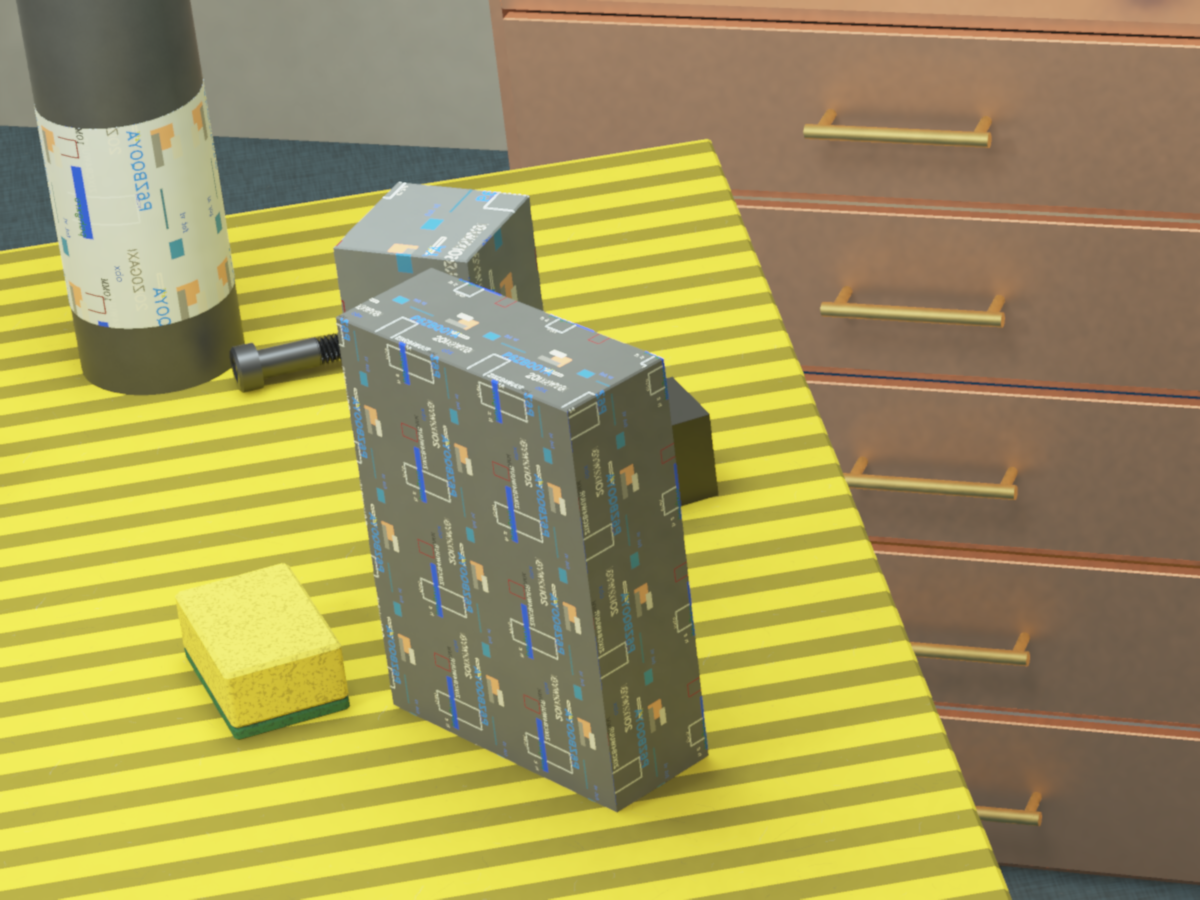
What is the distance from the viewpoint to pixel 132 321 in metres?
2.543

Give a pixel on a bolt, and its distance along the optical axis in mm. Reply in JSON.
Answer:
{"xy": [280, 359], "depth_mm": 2548}

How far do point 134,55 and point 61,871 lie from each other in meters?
0.489

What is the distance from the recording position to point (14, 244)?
4934mm

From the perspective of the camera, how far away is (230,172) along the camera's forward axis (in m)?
5.029

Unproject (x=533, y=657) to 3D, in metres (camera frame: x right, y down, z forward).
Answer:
(-0.029, 0.092, 2.164)

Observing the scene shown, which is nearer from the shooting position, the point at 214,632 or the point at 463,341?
the point at 463,341

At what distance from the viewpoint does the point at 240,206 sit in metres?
4.955

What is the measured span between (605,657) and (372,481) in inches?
5.80

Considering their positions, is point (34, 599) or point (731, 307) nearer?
point (34, 599)

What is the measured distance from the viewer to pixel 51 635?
7.730 feet

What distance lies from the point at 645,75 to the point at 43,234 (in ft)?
5.082

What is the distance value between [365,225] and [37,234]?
271.3 centimetres

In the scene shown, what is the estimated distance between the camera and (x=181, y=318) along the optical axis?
8.353 feet

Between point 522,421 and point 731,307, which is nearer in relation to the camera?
point 522,421

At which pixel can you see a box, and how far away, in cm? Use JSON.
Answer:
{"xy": [526, 535], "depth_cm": 212.8}

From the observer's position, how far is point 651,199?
2.704 metres

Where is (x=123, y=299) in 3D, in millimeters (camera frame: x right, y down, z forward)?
(-247, -78, 2537)

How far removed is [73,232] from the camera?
2.531m
